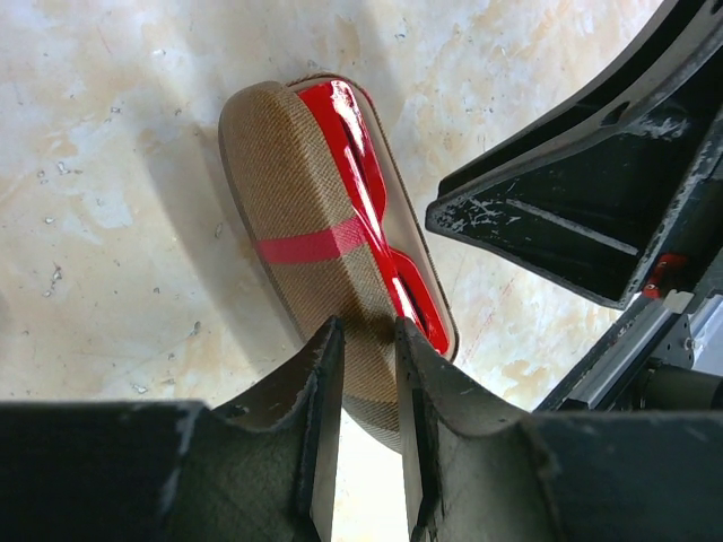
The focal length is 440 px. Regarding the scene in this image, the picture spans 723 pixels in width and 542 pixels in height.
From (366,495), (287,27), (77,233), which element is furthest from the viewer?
(366,495)

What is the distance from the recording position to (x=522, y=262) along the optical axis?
0.558 feet

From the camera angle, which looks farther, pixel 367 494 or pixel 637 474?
pixel 367 494

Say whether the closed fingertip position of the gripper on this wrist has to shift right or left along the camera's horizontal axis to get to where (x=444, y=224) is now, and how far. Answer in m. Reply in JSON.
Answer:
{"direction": "right", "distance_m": 0.030}

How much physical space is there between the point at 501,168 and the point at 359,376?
0.297 ft

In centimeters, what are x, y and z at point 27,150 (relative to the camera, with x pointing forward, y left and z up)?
(14.9, 11.6, 4.1)

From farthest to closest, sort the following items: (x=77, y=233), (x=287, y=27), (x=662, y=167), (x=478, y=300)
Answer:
(x=478, y=300), (x=287, y=27), (x=77, y=233), (x=662, y=167)

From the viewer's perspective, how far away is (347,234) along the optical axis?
13.7 cm

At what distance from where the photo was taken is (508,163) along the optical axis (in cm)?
16.2

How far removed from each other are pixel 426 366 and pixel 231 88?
0.148 m

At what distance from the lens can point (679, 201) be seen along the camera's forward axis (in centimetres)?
12.6

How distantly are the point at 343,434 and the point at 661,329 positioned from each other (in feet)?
1.189

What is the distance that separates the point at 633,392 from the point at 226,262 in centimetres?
38.6

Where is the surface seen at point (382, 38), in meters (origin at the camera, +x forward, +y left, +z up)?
(0.226, -0.008, 0.120)

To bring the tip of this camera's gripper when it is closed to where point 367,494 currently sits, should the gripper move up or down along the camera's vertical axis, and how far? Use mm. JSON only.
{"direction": "down", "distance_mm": 106}

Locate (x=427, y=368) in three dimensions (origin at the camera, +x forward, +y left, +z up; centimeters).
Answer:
(9.8, -1.3, -2.2)

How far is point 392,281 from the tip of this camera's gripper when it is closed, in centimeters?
3.1

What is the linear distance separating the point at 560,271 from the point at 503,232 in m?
0.026

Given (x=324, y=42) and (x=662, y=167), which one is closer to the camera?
(x=662, y=167)

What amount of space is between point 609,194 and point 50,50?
0.196 metres

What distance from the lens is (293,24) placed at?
0.650 feet

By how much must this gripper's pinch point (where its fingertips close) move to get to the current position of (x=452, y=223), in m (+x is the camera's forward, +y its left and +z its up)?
(0.027, -0.033, 0.039)

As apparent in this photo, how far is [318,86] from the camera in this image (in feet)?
0.530

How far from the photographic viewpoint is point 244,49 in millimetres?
187

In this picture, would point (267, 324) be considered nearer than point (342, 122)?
No

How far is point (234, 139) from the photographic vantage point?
14.5 cm

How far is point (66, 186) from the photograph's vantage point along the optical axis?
15.6cm
